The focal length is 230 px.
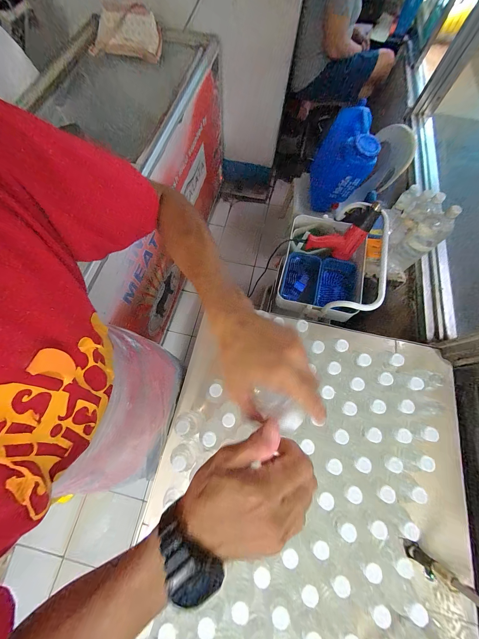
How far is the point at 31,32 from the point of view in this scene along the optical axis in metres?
0.959

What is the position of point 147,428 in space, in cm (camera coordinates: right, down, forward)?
(-19.4, 22.4, 48.4)

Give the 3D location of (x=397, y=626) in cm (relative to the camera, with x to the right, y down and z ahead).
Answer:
(34.4, 66.9, 54.2)

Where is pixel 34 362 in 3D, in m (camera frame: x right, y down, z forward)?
(-0.189, 0.038, 0.208)

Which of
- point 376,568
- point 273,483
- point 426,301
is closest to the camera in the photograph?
point 273,483

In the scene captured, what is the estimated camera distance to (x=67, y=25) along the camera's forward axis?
3.463ft

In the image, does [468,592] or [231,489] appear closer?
[231,489]

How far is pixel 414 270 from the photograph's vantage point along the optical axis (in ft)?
2.955

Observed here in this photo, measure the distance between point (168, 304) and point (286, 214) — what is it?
119.1cm

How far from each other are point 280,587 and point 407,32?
3.082 metres

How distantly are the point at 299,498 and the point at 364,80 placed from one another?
2537 millimetres

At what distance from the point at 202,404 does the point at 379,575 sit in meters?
0.462

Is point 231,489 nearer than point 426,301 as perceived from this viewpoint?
Yes

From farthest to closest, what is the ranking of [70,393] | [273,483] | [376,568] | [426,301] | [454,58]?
[454,58] → [426,301] → [376,568] → [70,393] → [273,483]

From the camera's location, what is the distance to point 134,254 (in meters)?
0.880

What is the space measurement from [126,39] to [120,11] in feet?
0.277

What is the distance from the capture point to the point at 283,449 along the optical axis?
223 mm

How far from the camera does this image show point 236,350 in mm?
240

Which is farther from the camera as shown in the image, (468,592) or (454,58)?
(454,58)

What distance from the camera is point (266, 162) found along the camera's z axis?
191.9cm

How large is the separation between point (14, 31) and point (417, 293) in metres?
2.000

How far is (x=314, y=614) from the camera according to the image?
0.449 m

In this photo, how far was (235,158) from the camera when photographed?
1.993m
